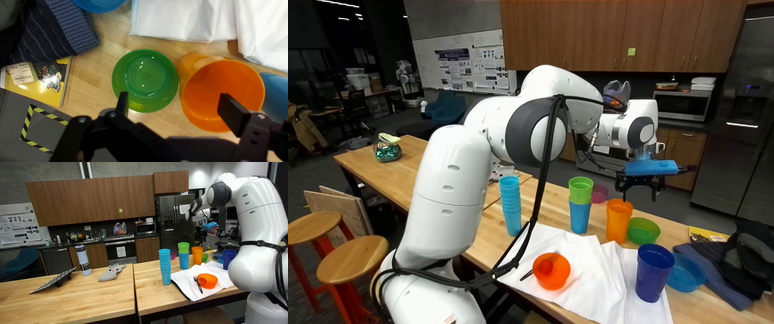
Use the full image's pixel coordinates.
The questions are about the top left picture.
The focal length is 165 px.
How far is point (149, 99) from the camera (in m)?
0.343
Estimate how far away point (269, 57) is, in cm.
29.8
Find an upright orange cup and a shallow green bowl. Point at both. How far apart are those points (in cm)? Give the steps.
Upright orange cup: pixel (213, 85), depth ≈ 29.3 cm
Shallow green bowl: pixel (146, 76), depth ≈ 33.9 cm
Offset in the image plane ≈ 12.1 cm
Depth offset = 33.9 - 29.3 = 4.6 cm
Distance = sqrt(offset in the image plane^2 + depth offset^2) = sqrt(12.1^2 + 4.6^2) = 12.9 cm
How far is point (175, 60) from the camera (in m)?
0.326
